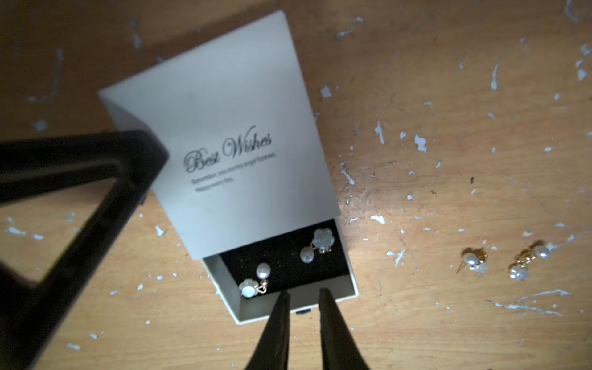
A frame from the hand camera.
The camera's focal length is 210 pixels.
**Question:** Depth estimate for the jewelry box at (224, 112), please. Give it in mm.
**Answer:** about 81 mm

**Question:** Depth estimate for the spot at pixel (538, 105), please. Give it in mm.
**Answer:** about 111 mm

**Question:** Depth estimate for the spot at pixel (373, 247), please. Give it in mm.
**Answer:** about 142 mm

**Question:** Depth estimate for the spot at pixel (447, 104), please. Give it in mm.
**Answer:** about 112 mm

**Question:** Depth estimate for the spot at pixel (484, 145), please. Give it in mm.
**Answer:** about 119 mm

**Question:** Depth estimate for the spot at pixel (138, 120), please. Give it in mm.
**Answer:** about 82 mm

